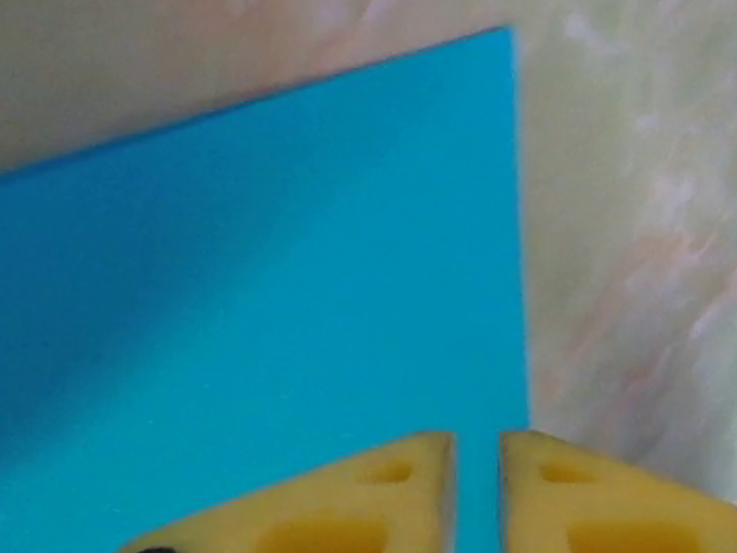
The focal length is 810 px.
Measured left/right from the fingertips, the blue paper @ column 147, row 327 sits 1.7 inches left.
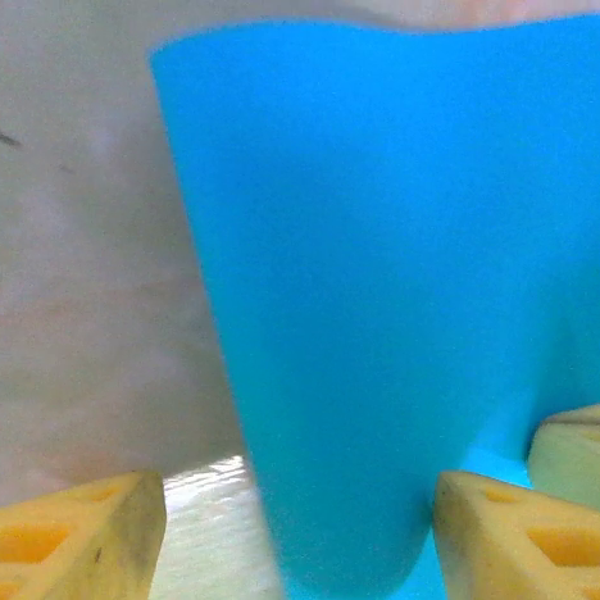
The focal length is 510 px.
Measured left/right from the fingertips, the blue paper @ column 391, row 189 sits 0.7 inches right.
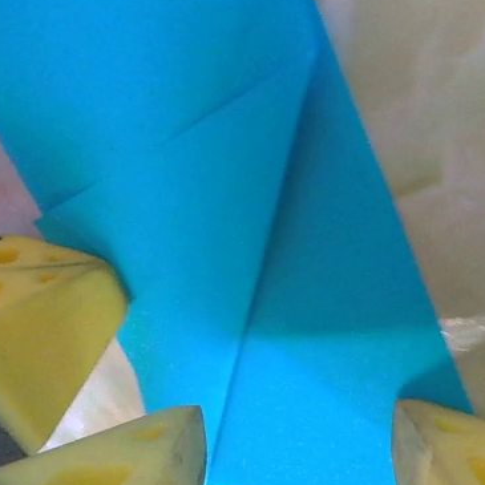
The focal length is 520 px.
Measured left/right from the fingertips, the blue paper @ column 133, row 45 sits 1.2 inches left.
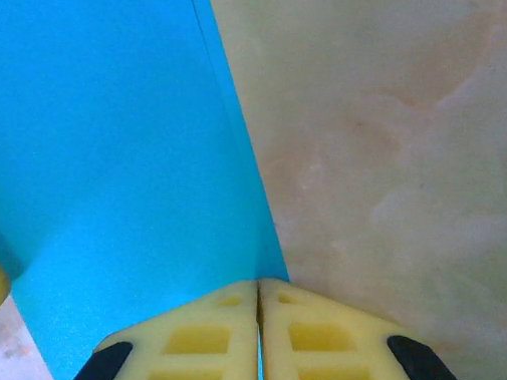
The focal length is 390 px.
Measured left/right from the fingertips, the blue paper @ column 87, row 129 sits 1.6 inches left.
